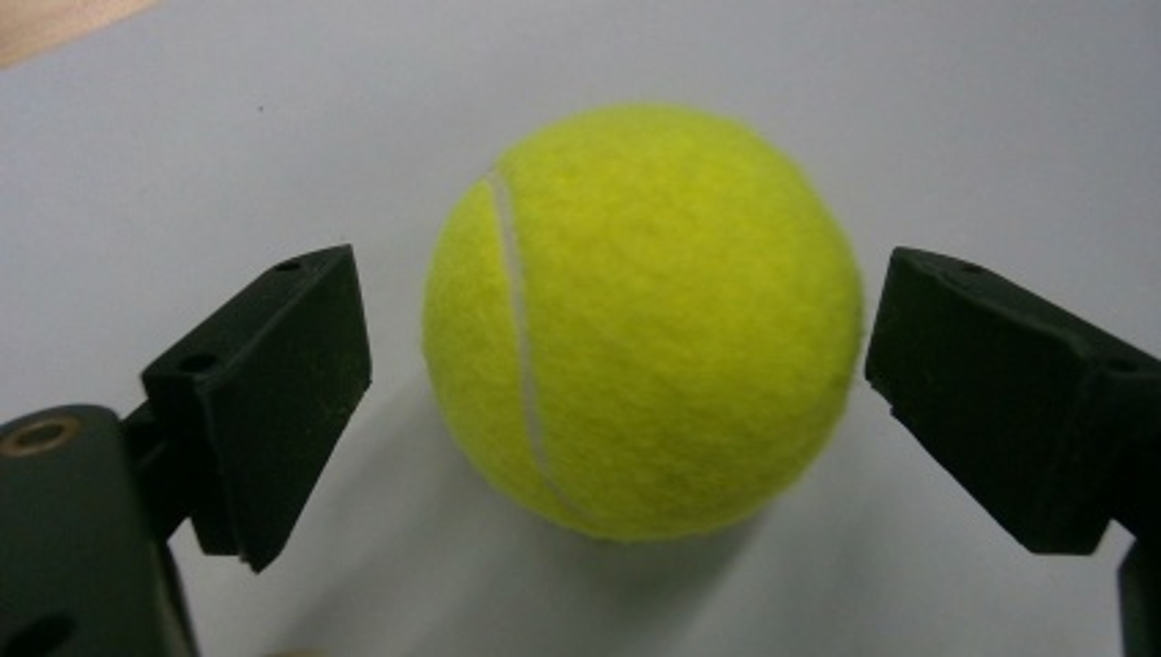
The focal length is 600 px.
the yellow tennis ball distance to camera	67 mm
object width the yellow tennis ball	58 mm
